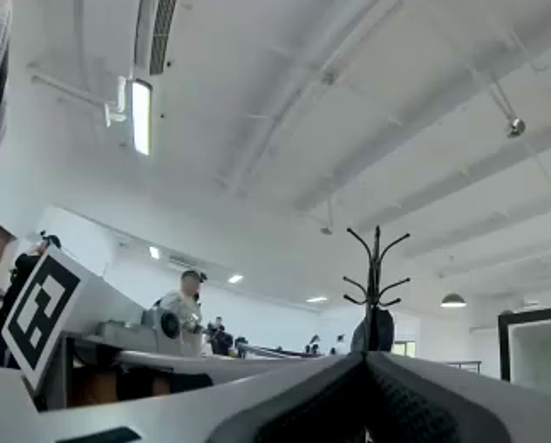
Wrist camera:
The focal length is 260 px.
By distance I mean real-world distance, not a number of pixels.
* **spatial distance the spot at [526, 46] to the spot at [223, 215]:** 5931 millimeters.
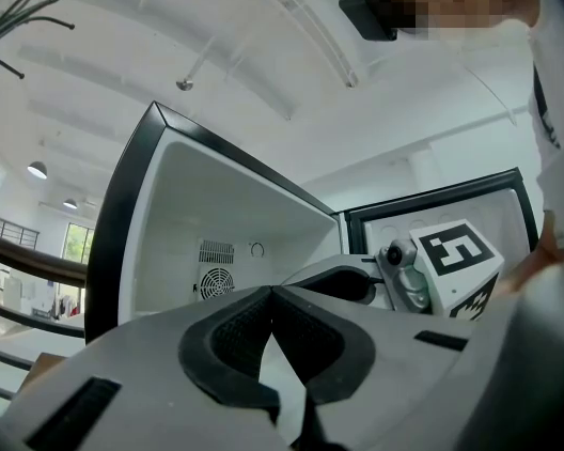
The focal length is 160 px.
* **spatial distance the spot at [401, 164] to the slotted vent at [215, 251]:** 4020 millimeters.
